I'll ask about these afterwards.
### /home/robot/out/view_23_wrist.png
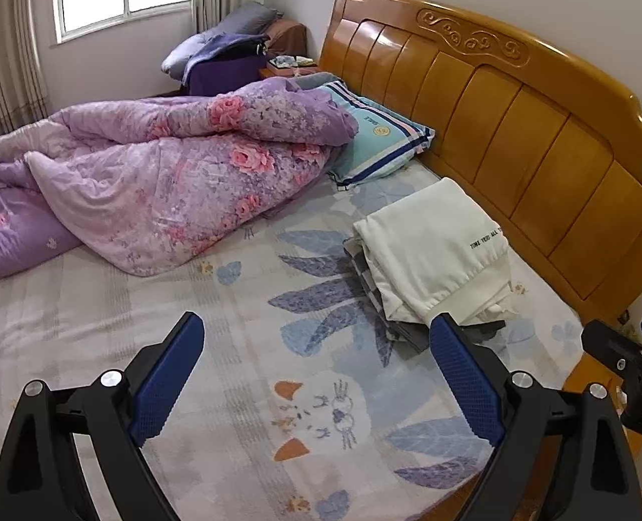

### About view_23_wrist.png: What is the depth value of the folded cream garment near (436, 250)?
604 mm

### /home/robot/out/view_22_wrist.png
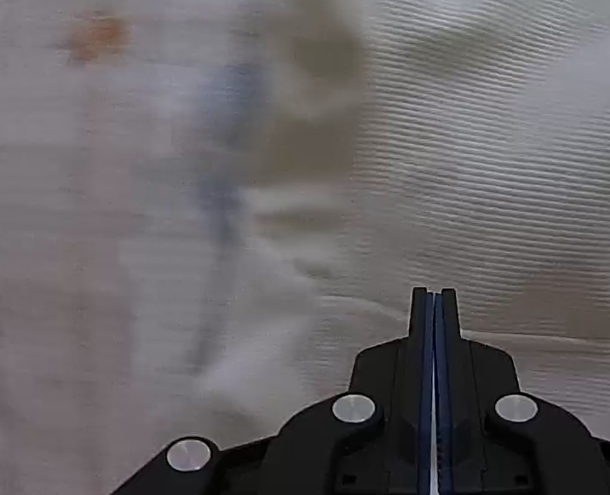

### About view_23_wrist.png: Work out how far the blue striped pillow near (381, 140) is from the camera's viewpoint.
912 mm

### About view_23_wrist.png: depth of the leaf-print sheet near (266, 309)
675 mm

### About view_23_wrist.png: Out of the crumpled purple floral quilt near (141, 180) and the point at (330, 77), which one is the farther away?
the point at (330, 77)

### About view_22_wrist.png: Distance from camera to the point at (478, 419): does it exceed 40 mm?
yes

